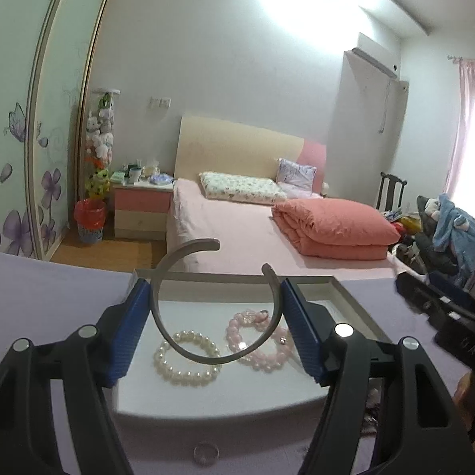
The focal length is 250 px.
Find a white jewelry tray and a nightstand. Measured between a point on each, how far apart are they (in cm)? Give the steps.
White jewelry tray: pixel (242, 391), depth: about 20.0 cm
Nightstand: pixel (142, 204), depth: about 181.7 cm
Gap across the image: about 66.5 cm
Depth gap = 181.7 - 20.0 = 161.7 cm
Straight-line distance = sqrt(gap across the image^2 + depth gap^2) = sqrt(66.5^2 + 161.7^2) = 174.8 cm
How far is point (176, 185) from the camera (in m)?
1.92
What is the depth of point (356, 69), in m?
2.04
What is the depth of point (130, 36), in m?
1.57
